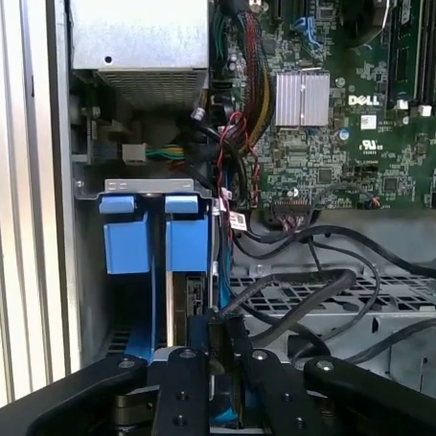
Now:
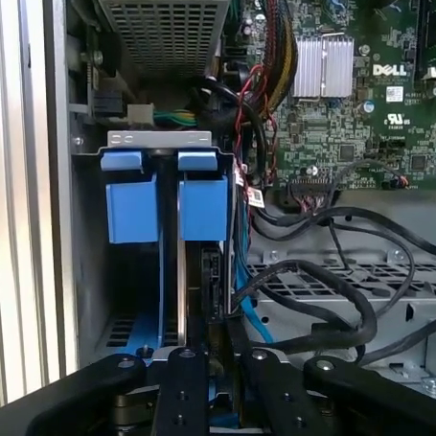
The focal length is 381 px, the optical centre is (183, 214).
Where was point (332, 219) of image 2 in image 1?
[311, 237]
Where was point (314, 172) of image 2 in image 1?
[295, 194]
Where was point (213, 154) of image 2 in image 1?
[195, 199]
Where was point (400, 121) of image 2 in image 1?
[373, 146]
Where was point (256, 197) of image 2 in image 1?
[239, 221]
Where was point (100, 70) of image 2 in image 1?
[98, 120]
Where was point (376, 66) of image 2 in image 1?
[351, 97]
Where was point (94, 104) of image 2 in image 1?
[93, 153]
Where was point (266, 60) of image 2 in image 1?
[247, 102]
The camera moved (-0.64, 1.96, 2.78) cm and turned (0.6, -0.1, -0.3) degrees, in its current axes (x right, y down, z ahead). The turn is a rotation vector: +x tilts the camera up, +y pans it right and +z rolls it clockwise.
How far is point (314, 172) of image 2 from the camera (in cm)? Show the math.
Match in image 1: (295, 194)
Lens distortion: small
Without the rotation = (295, 194) rotated by (-0.6, 0.1, 0.3) degrees = (296, 199)
Disparity in y = 199 - 172 = 27 px
Pixels from centre = 199 - 214 = -15 px
Depth = (focal length * move down - pixels from centre * move ahead) / disparity = (381 * 1.96 - (-15) * 2.78) / 27 = (746.76 - (-41.7)) / 27 = 788.46 / 27 = 29.2 cm
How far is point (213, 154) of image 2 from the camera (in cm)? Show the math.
Match in image 1: (195, 199)
Lens distortion: small
Without the rotation = (195, 199) rotated by (-0.6, 0.1, 0.3) degrees = (196, 203)
Disparity in y = 203 - 154 = 49 px
Pixels from centre = 203 - 214 = -11 px
Depth = (focal length * move down - pixels from centre * move ahead) / disparity = (381 * 1.96 - (-11) * 2.78) / 49 = (746.76 - (-30.58)) / 49 = 777.34 / 49 = 15.9 cm
